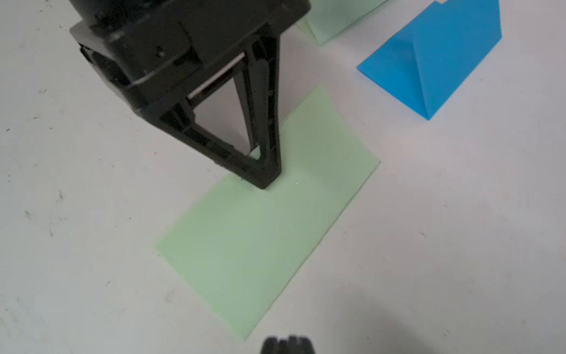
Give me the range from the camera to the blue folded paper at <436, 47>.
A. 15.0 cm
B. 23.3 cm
B.

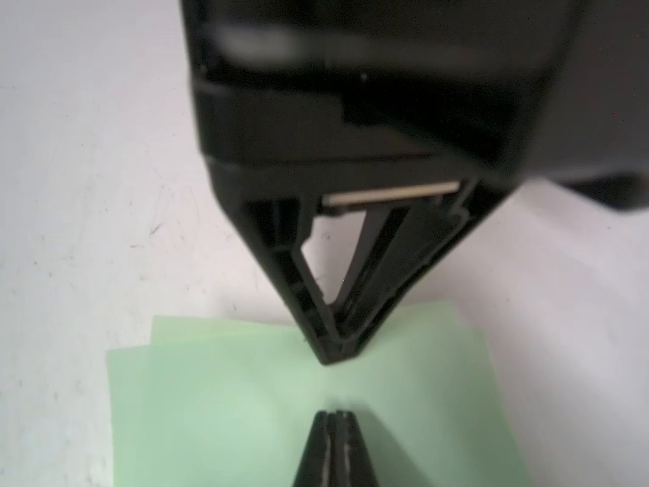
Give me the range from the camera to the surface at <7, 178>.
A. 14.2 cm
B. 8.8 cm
A.

